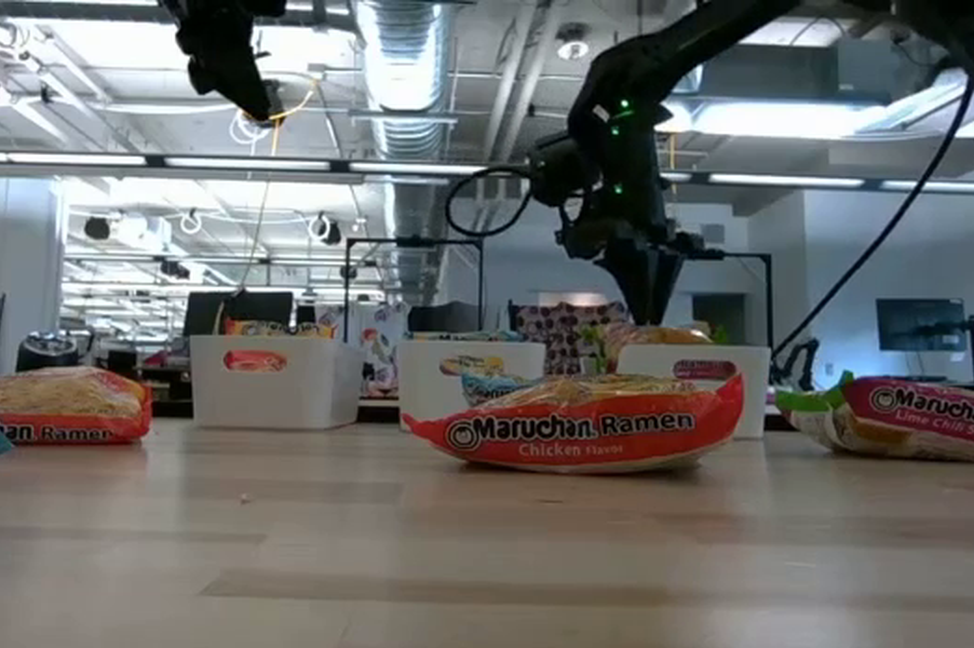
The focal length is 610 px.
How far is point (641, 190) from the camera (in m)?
0.597
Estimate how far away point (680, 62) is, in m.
0.590
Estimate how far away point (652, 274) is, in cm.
58.7
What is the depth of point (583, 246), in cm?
56.2
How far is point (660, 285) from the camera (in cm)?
62.5
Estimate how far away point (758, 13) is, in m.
0.547
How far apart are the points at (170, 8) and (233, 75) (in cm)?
8.2
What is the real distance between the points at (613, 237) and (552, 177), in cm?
14.7
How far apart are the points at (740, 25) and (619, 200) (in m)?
0.184
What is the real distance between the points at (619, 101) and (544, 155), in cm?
9.1
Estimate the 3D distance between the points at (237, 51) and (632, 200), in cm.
39.7
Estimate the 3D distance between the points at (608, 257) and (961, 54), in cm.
29.4
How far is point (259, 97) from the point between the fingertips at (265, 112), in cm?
1.9
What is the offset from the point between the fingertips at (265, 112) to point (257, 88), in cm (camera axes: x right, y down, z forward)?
-0.2, -1.5, -2.0
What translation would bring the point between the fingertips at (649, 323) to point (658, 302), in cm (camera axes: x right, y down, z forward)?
1.3, -2.1, 0.9
